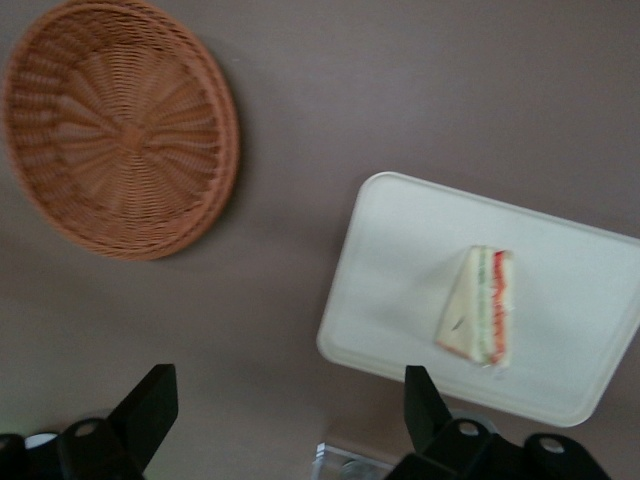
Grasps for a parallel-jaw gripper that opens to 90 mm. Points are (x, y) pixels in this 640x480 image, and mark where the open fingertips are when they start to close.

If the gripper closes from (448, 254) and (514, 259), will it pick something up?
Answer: No

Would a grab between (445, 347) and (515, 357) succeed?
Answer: Yes

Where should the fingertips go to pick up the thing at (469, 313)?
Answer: [[443, 344], [518, 358]]

